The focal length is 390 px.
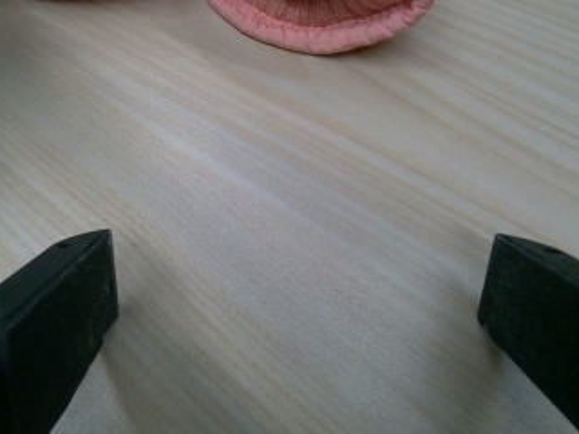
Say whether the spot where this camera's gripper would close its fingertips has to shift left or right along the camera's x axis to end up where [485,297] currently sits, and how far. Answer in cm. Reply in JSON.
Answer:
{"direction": "right", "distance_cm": 4.3}

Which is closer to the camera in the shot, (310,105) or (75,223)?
(75,223)

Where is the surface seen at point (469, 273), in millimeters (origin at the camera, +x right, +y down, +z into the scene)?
(47, 15, 108)

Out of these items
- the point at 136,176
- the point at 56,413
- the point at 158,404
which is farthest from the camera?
the point at 136,176

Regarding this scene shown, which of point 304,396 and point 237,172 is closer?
point 304,396

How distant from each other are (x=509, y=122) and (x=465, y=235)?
1.88 inches

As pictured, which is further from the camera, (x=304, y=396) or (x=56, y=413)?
(x=304, y=396)

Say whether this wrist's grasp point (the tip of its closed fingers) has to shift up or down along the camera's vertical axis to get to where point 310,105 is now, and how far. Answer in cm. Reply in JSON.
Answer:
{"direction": "up", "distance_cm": 4.3}

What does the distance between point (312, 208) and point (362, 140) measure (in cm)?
3.0

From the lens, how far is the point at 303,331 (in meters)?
0.097

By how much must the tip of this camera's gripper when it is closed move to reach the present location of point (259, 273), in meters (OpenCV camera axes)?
(-0.008, 0.008, -0.010)

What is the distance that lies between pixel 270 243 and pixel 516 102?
98 millimetres

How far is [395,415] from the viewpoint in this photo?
90mm

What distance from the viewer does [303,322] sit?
0.321 feet

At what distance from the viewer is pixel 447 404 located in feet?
0.302

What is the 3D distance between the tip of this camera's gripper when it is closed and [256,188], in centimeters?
1.8

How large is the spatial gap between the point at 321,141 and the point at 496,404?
0.270ft

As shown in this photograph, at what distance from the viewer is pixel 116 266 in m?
0.101

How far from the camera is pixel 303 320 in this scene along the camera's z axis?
9.8cm

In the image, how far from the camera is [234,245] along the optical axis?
106 millimetres

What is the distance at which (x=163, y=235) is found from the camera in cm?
10.6

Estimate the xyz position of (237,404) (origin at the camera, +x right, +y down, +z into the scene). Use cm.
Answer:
(-1.2, 4.2, 8.8)

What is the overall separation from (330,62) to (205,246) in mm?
82

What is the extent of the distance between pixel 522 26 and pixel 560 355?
0.448 feet

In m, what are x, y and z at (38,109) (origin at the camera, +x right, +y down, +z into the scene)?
(-0.083, -0.036, 0.124)

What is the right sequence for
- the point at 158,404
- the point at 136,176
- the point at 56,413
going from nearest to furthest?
the point at 56,413 → the point at 158,404 → the point at 136,176

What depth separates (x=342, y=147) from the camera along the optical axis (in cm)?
12.4
